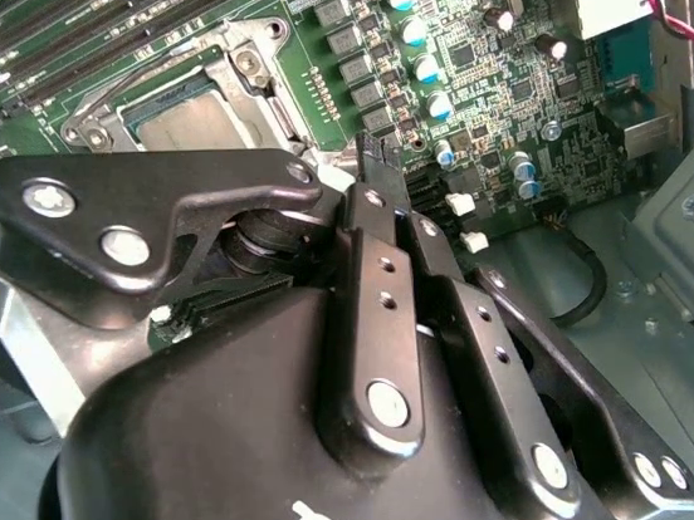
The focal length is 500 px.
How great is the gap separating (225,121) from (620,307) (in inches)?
6.30

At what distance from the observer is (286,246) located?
0.384 feet

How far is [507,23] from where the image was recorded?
167 millimetres

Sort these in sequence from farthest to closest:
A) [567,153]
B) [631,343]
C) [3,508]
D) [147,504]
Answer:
[3,508]
[567,153]
[631,343]
[147,504]

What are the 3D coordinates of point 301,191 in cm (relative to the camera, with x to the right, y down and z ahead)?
(-1.0, -1.6, 11.4)

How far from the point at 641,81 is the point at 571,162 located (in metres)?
0.04

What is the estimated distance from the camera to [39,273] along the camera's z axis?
6.6 centimetres

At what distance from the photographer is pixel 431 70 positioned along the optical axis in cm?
18.0

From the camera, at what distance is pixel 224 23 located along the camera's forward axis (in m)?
0.17

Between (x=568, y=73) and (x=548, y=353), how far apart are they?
12.6 cm

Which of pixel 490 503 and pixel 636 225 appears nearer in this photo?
pixel 490 503

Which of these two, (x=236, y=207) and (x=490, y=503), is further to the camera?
(x=236, y=207)

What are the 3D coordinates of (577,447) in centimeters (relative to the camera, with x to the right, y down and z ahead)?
(4.6, 3.7, 10.0)

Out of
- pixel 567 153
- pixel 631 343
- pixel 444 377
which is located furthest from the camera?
pixel 567 153

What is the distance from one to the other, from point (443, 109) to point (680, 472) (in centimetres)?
13.7

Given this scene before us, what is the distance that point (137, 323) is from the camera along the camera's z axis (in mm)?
75

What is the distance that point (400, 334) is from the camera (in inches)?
3.25

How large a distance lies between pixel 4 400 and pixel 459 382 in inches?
12.37

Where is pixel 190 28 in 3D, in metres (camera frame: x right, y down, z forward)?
(-0.057, -0.084, 0.178)

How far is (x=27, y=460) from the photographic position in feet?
0.83

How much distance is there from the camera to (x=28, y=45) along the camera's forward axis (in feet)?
0.58

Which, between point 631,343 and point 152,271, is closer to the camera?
point 152,271
